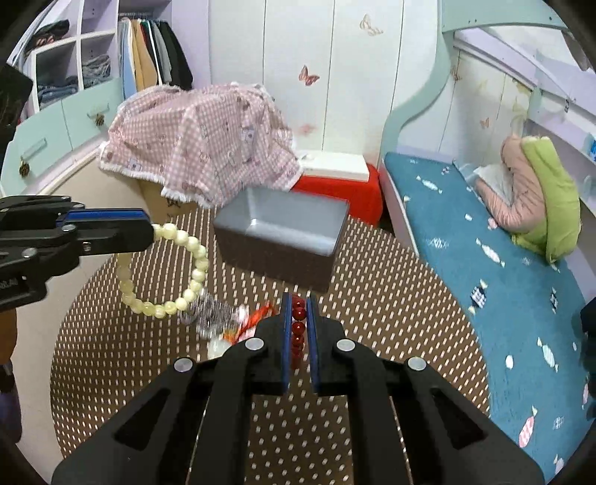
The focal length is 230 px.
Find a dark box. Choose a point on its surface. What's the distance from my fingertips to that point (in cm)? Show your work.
Where the fingertips would meet: pixel (299, 306), depth: about 12.9 cm
Dark box: pixel (272, 246), depth: about 23.3 cm
Ahead = object depth - fingertip depth = 23.3 - 12.9 = 10.4 cm
Right of the fingertips: about -2.7 cm
Down from the fingertips: about -3.3 cm
Straight-line distance = sqrt(ahead^2 + right^2 + down^2) = sqrt(10.4^2 + (-2.7)^2 + (-3.3)^2) = 11.2 cm
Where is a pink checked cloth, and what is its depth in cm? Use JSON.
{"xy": [214, 142], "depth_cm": 78.8}
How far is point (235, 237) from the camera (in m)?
0.246
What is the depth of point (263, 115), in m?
1.006
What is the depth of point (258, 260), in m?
0.259
